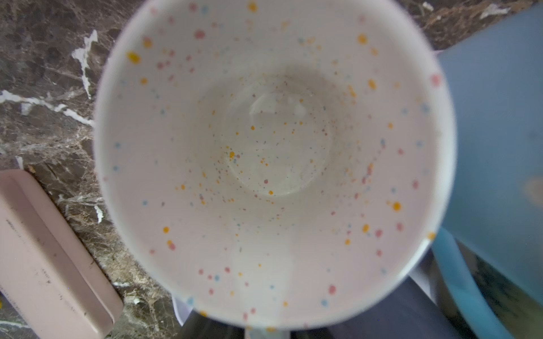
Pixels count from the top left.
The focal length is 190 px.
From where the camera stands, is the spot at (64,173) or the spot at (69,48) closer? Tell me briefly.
The spot at (69,48) is nearer the lens.
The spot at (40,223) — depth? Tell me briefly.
Estimated at 161 mm.
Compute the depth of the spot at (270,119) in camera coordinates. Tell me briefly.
Estimated at 126 mm.
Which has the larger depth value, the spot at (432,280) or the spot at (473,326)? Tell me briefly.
The spot at (432,280) sits farther back.
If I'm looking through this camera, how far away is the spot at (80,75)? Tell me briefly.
Its depth is about 145 mm.
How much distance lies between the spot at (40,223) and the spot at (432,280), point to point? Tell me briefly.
roughly 312 mm
